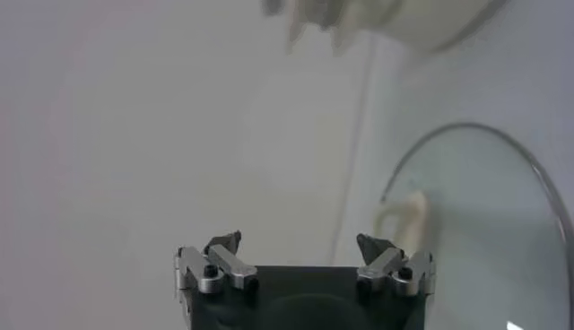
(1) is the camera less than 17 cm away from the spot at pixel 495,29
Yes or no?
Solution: No
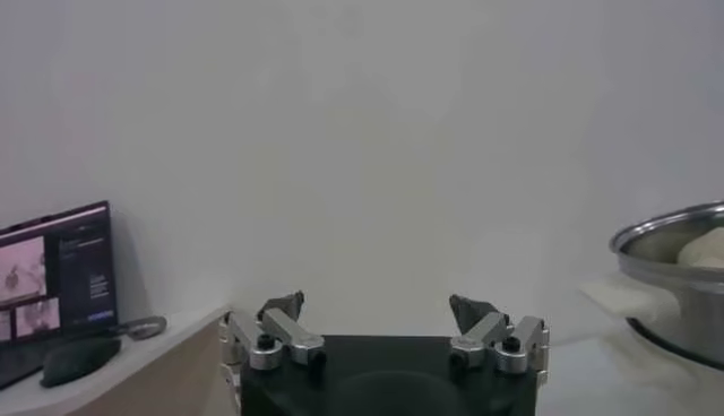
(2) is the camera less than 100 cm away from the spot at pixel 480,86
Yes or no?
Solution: Yes
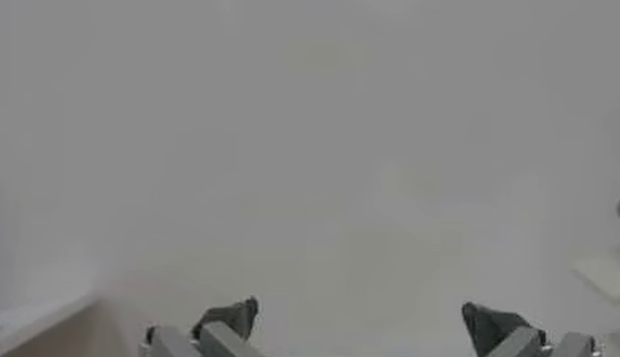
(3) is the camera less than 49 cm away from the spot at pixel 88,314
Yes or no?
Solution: No
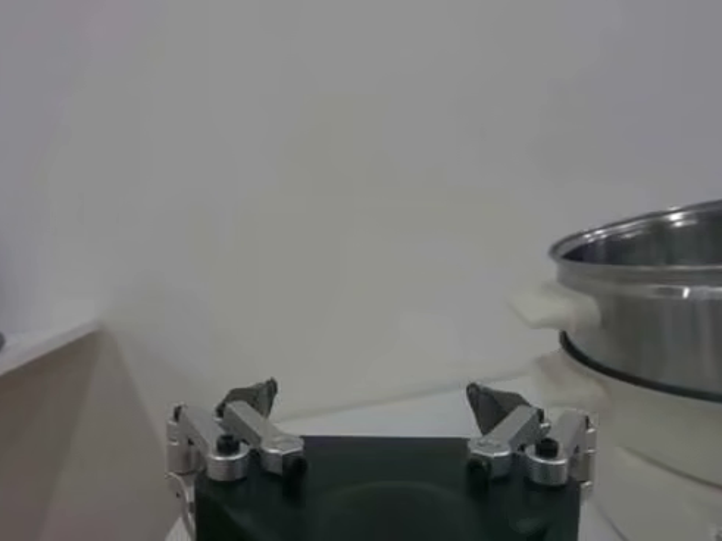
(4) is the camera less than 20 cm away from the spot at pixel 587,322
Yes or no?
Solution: No
